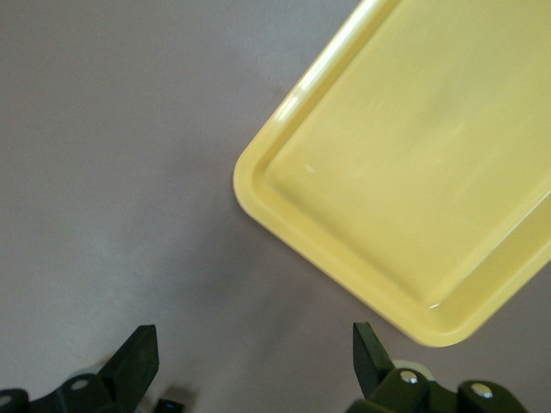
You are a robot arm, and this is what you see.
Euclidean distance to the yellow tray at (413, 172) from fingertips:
0.206 m.
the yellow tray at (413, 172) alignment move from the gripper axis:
0.132 m right / 0.075 m up.
